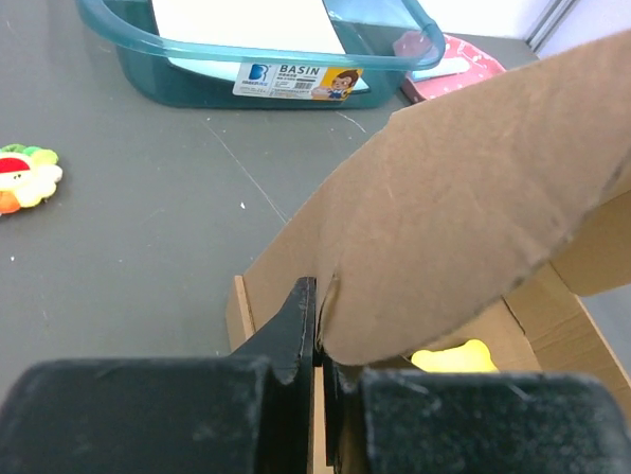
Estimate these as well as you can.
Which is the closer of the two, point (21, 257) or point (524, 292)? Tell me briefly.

Point (21, 257) is nearer the lens.

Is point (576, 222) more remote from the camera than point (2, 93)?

No

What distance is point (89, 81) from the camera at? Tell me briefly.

Around 0.385 m.

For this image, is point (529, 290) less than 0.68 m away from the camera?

Yes

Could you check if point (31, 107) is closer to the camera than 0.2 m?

No

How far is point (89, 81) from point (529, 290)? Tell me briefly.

I get 0.435 m.

